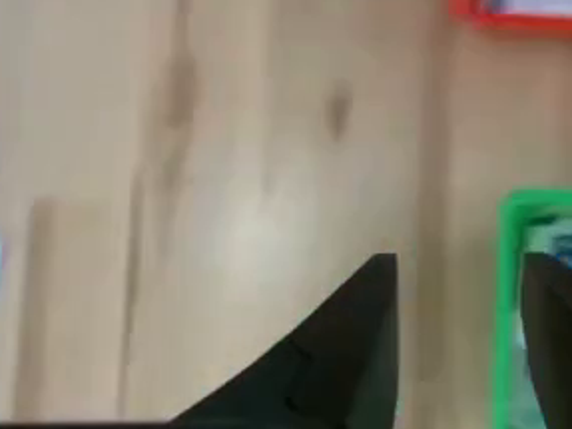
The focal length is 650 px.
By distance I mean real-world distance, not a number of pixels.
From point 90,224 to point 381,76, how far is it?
0.136 metres

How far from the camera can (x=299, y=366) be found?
69 mm

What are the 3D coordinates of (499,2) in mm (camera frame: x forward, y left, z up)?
(246, -85, 85)

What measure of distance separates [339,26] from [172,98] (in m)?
0.077

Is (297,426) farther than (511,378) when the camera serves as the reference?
No

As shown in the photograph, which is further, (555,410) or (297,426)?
(555,410)

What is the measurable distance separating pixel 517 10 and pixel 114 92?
17.1cm

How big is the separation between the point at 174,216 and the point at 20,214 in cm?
6.4

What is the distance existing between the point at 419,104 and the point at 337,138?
3.7 centimetres

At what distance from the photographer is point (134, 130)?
288 millimetres

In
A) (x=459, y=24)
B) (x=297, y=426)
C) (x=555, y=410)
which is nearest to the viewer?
(x=297, y=426)

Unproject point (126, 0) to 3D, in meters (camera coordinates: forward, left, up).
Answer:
(0.290, 0.066, 0.091)

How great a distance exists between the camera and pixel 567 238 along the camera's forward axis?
21.0 centimetres

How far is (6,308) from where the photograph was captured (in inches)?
11.68

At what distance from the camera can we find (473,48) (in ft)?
0.861

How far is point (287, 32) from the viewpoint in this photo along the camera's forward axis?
0.909 feet

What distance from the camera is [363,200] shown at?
10.65 inches

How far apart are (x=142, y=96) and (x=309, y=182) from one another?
80 millimetres

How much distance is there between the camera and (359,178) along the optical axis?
0.271 m

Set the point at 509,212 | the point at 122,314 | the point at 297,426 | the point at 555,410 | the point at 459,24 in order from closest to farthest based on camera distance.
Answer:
1. the point at 297,426
2. the point at 555,410
3. the point at 509,212
4. the point at 459,24
5. the point at 122,314

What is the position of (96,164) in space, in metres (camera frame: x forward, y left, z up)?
(0.291, 0.077, 0.021)

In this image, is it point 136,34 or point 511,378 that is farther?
point 136,34

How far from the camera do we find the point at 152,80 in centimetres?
28.7
